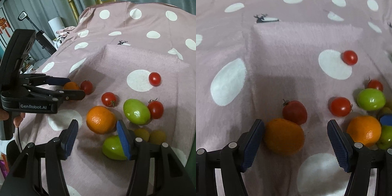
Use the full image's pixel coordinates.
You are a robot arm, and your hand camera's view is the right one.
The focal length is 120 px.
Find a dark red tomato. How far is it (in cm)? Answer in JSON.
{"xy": [294, 112], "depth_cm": 13.4}
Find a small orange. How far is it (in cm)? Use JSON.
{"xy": [283, 136], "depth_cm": 10.8}
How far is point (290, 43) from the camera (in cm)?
21.3
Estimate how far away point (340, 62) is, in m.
0.21
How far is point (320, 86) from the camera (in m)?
0.18
